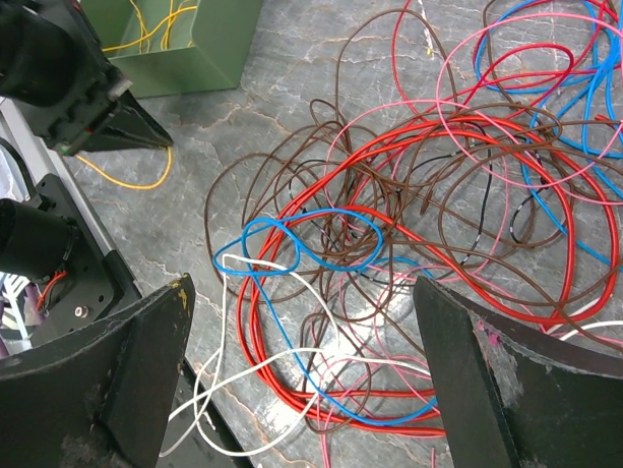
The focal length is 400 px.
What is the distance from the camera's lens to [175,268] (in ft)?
1.083

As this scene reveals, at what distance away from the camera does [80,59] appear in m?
0.263

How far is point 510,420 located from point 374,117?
0.819ft

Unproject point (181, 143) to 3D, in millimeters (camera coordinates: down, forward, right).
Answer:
(-85, 374, -123)

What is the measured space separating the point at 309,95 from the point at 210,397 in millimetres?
246

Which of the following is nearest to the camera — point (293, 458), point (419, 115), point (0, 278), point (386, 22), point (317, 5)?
point (293, 458)

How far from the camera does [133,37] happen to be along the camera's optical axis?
46.1 centimetres

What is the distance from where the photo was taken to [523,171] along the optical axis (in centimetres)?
23.6

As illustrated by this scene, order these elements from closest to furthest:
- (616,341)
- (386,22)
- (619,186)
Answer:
(616,341) < (619,186) < (386,22)

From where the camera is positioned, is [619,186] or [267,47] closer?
[619,186]

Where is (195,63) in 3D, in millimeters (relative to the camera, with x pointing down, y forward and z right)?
(-145, 336, -99)

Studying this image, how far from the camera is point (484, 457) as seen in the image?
93mm

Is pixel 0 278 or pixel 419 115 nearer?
pixel 419 115

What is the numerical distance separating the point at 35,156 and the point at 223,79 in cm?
28.4

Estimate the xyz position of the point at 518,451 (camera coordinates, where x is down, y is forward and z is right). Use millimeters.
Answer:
(43, 79, 41)

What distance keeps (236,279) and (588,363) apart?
0.255 meters

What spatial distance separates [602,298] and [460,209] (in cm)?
8.7

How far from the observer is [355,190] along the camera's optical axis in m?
0.279

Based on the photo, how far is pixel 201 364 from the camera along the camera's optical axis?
0.956 ft

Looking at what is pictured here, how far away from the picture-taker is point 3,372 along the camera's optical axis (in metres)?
0.067

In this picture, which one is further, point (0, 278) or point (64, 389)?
point (0, 278)

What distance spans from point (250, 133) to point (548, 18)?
23.3 cm

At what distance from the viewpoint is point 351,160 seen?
264 mm
